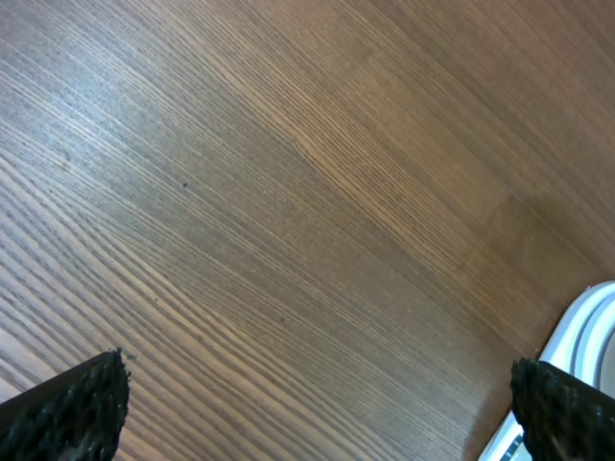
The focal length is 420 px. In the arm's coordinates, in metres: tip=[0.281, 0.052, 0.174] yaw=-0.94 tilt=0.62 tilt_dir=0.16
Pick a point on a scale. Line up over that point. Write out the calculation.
Scale: at (609, 300)
Going straight down, the gripper lands at: (240, 305)
Offset right in the image ≈ 0.297 m
Offset up in the image ≈ 0.002 m
Image right, in the arm's axes = (cos(yaw), sin(yaw)) = (cos(-0.94), sin(-0.94)) = (0.590, -0.808)
Image up, in the arm's axes = (-sin(yaw), cos(yaw)) = (0.808, 0.590)
Move = offset right * image right + offset up * image up = 0.297 * (0.590, -0.808) + 0.002 * (0.808, 0.590) = (0.177, -0.239) m
Target = tip + move = (0.281, 0.052) + (0.177, -0.239) = (0.458, -0.187) m
Distance to move = sqrt(0.177^2 + (-0.239)^2) = 0.297 m
Lined up to begin with (within 0.02 m)? 0.297 >= 0.02, so no
